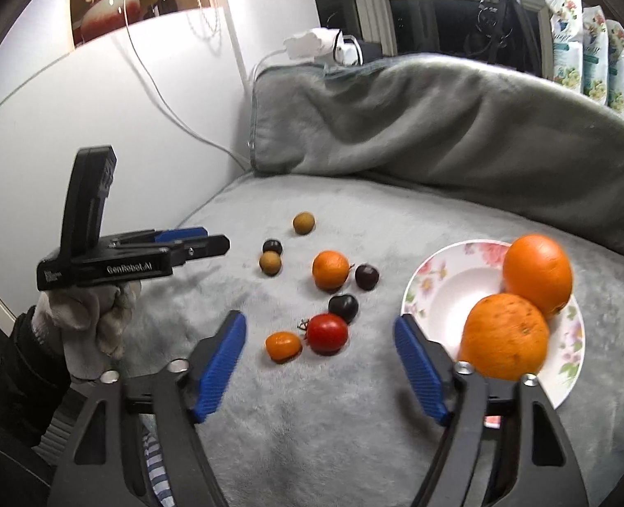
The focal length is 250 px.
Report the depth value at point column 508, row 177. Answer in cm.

24.7 cm

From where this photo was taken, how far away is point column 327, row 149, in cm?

39.6 cm

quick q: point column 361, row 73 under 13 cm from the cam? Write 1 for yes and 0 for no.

0

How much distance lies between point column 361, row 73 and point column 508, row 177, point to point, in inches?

9.5 in

